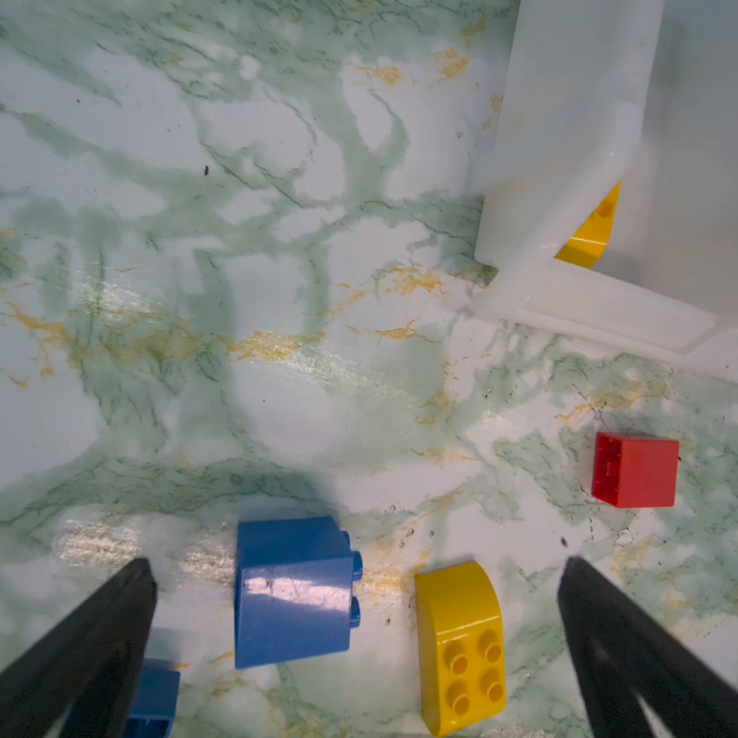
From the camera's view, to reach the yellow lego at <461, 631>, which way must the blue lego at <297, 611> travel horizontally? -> right
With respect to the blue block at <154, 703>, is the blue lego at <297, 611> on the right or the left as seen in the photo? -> right
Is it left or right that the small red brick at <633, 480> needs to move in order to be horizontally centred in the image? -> left
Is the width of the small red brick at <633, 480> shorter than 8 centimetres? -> yes
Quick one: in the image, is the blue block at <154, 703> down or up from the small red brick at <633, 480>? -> down
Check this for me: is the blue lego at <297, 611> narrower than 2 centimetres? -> no
